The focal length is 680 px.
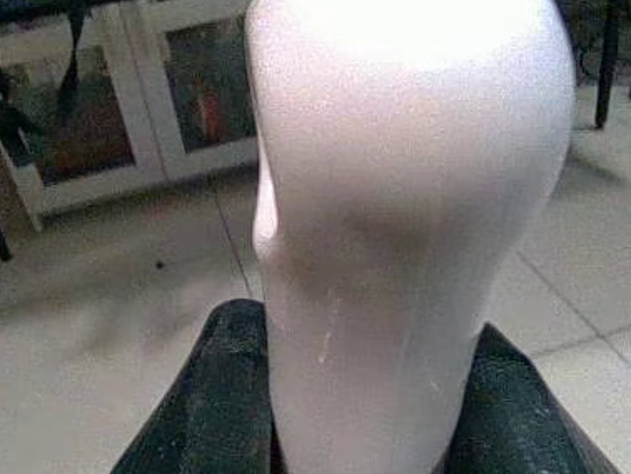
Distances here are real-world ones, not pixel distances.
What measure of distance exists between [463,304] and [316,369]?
0.54 inches

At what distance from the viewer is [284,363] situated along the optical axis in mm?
61

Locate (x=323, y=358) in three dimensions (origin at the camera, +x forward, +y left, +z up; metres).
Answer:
(0.058, -0.001, -0.010)

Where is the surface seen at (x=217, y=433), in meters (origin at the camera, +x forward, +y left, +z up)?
(0.060, 0.009, -0.018)

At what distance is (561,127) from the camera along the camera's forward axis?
0.059 meters

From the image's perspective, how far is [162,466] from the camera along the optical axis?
2.31 inches

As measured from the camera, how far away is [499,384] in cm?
6.8

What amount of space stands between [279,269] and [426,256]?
0.012m

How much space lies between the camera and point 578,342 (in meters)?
1.043

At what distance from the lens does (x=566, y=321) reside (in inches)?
42.65

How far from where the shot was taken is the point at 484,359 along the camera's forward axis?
2.83 inches

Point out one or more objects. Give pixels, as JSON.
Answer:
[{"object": "broom", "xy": [401, 207]}]

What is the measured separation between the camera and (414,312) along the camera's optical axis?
56 millimetres
